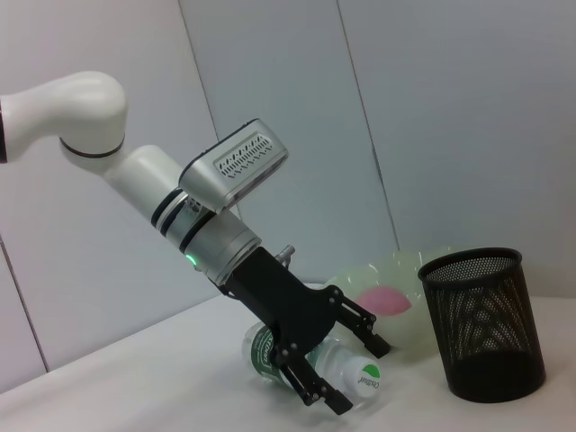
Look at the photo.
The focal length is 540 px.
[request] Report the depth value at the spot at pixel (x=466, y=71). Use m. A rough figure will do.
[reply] Close to 0.60 m.
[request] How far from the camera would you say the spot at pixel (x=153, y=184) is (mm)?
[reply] Somewhere near 491 mm.
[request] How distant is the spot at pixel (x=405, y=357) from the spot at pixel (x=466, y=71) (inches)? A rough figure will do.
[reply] roughly 12 in
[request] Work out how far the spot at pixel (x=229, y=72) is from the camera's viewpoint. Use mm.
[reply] About 928 mm from the camera.
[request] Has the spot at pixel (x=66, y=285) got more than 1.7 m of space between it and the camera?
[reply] no
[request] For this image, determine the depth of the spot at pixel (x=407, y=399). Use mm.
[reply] About 474 mm.
